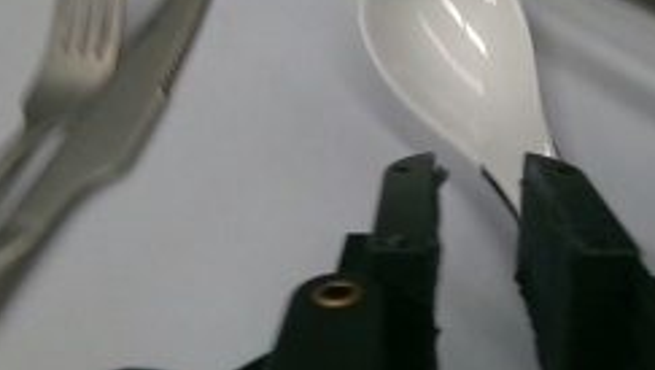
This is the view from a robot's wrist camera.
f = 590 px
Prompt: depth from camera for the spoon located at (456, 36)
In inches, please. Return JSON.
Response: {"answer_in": 5.8}

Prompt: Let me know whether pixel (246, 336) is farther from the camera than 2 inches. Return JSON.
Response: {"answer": true}

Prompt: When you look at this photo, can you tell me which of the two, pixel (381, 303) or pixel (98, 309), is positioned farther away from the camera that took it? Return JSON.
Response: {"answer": "pixel (98, 309)"}

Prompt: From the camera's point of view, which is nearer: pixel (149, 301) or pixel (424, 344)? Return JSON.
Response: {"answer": "pixel (424, 344)"}

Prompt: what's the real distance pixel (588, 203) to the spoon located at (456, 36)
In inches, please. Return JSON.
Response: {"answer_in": 3.2}

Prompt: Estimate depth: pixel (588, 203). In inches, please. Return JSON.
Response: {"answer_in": 3.0}

